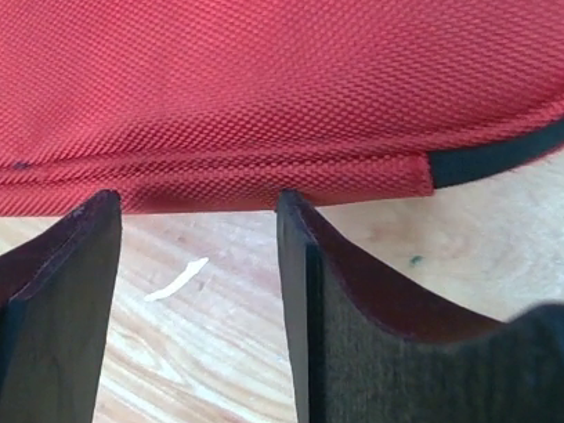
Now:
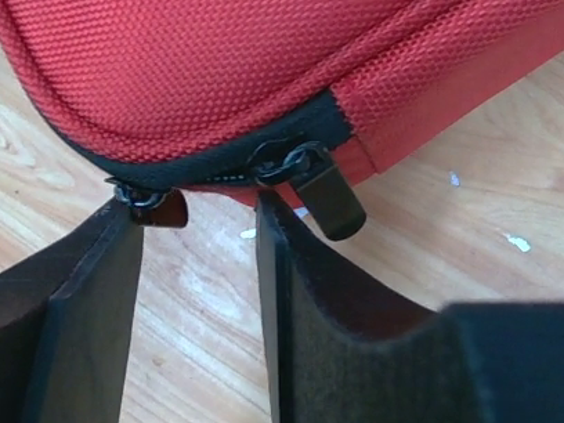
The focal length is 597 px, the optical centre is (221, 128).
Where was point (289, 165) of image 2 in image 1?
moved
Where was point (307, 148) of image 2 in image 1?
moved
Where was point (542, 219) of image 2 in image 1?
hidden
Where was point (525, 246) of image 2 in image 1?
hidden
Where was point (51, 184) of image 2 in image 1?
hidden
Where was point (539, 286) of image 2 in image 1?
hidden
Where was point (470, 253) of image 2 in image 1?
hidden
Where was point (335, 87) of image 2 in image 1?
moved
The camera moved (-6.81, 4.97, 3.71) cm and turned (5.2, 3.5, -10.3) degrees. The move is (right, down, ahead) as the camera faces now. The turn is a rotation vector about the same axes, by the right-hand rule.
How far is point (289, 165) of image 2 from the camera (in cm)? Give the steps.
In image 1: it moved, so can't triangulate
Estimated depth ≈ 11.5 cm
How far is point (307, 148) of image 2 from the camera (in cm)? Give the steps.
In image 1: it moved, so can't triangulate
Estimated depth ≈ 11.4 cm
